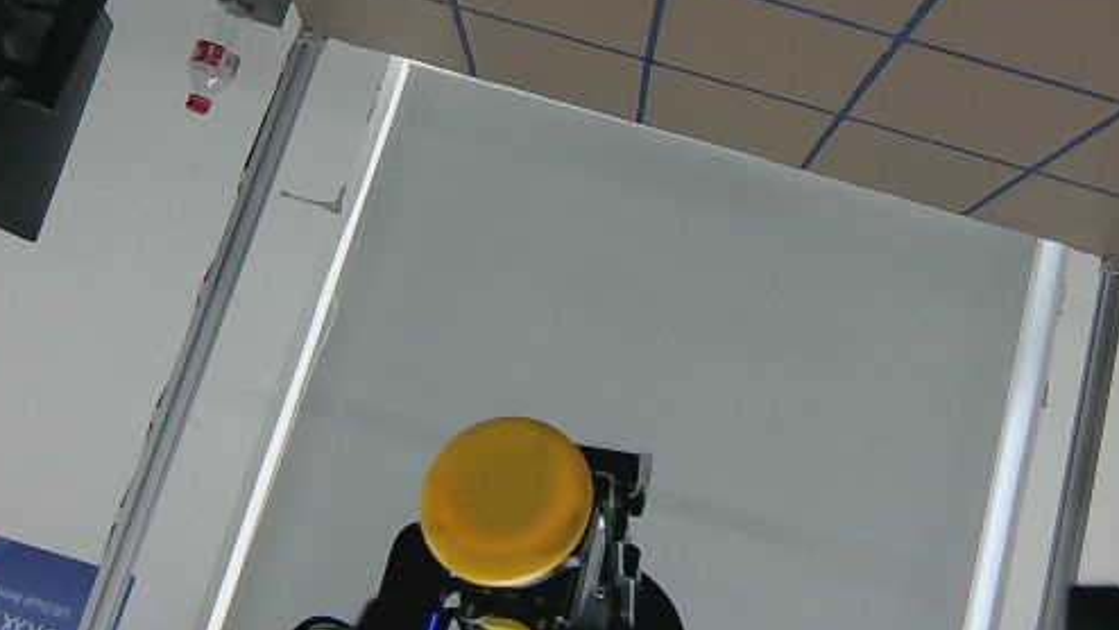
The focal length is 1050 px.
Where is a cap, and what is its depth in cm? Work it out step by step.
Location: (510, 501)
Opposite edges: (420, 503), (594, 503)
Apparent span = 594 - 420 = 174 px
Real span: about 5.3 cm
Distance = focal length * real span / apparent span = 1050 * 5.3 / 174 = 32.0 cm
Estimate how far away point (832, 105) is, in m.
1.24
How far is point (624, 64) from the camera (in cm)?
128.8
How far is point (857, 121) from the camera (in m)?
1.27
